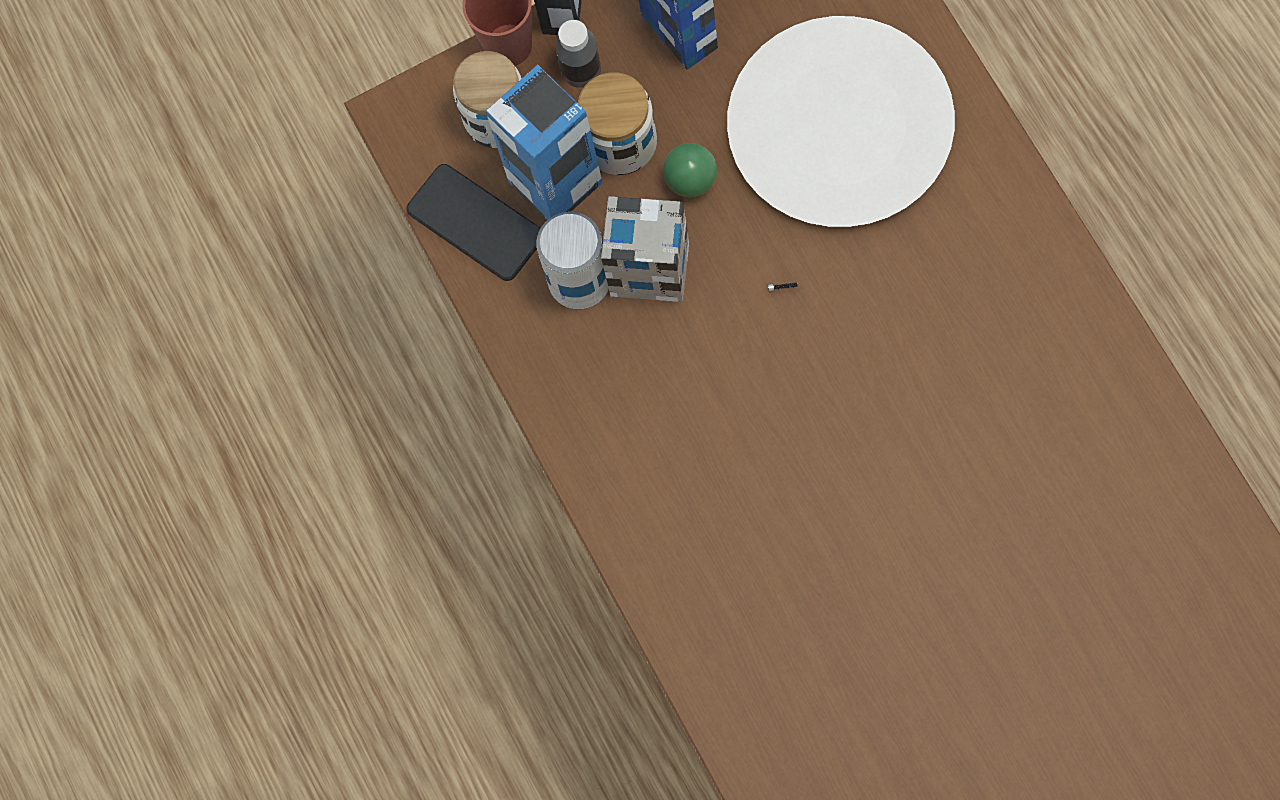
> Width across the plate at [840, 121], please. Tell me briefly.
Best guess: 0.24m.
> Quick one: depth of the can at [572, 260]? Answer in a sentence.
Its depth is about 2.69m.
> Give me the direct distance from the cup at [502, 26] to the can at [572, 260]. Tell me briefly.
Looks like 0.35m.
